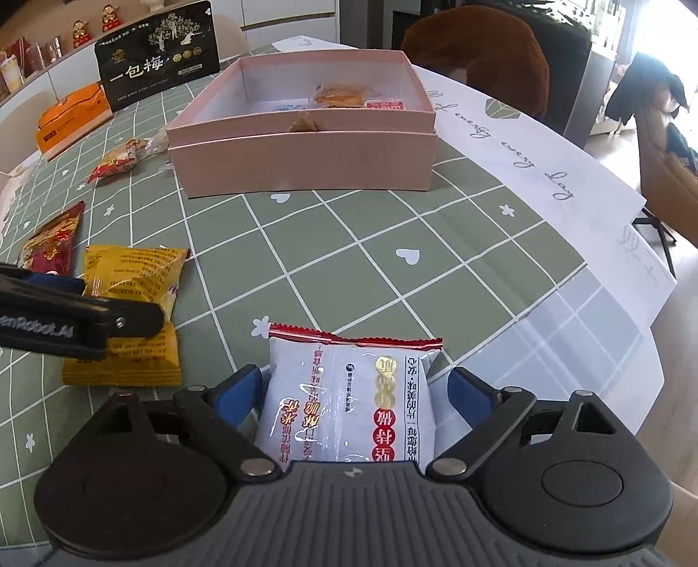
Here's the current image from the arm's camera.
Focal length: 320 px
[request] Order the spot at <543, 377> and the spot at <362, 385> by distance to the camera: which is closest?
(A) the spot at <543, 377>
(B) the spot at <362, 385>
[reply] B
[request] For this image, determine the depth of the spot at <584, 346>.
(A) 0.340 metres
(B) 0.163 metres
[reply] B
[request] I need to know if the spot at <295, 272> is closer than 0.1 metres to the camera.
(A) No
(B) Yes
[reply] A
